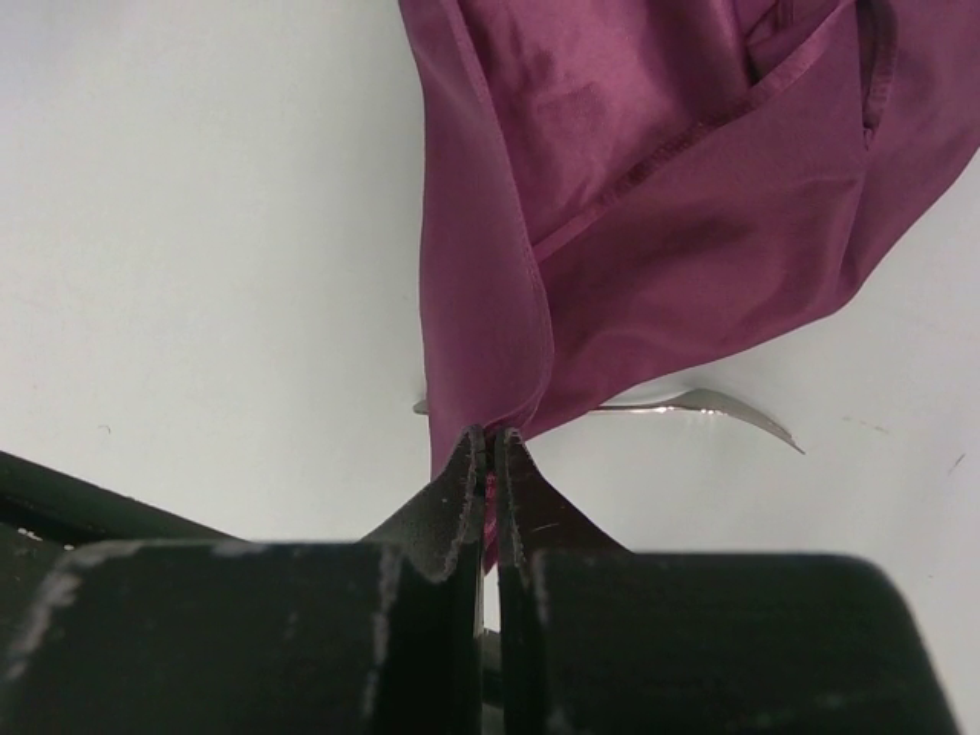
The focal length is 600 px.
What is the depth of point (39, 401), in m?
0.347
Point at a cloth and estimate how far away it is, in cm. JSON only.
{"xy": [668, 182], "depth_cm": 27.7}
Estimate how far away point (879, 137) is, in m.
0.266
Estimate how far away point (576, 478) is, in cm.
32.4
